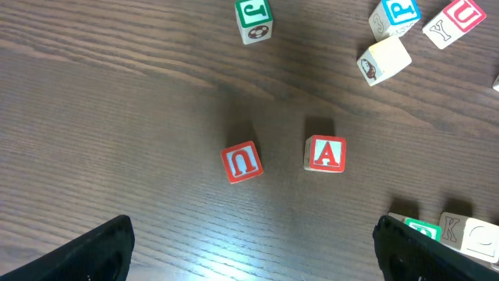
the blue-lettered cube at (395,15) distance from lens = 0.232 meters.
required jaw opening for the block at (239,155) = 0.031 meters.
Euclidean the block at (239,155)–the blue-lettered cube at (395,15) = 0.194 meters.
